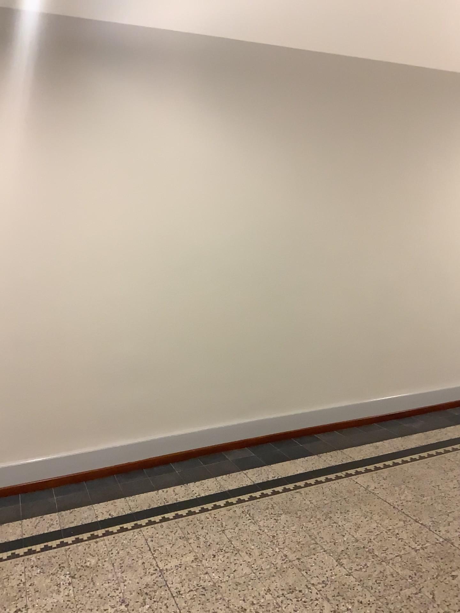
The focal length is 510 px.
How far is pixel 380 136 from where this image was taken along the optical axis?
4.24m

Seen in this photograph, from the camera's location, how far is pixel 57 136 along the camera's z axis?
3.24 metres

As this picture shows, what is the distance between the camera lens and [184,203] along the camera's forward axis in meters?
3.62

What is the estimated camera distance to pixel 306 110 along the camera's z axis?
394 cm

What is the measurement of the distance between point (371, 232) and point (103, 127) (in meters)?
2.30

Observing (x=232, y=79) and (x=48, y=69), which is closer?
(x=48, y=69)

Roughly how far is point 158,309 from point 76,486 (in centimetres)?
128

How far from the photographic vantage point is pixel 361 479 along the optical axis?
10.9ft

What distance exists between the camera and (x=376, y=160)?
424 centimetres

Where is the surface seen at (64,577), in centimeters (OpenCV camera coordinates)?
(-77, 131, 241)

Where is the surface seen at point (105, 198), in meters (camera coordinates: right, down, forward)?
(-0.82, -0.67, 3.40)

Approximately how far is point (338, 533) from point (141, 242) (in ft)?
7.16

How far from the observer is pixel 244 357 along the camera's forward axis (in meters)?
3.92

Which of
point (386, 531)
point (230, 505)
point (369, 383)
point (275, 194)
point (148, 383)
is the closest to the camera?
point (386, 531)

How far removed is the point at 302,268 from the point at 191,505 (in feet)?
6.42

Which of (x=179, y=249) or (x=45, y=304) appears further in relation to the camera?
(x=179, y=249)

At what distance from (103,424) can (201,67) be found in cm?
258

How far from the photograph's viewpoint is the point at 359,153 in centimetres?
417

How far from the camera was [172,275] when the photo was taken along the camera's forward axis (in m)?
3.63

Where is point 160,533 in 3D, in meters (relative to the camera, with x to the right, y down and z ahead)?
(-0.37, 1.25, 2.73)

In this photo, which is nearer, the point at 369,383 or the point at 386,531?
the point at 386,531

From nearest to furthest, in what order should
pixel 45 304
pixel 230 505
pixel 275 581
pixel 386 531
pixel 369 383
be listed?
1. pixel 275 581
2. pixel 386 531
3. pixel 230 505
4. pixel 45 304
5. pixel 369 383

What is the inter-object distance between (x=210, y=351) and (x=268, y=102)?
1.91 meters
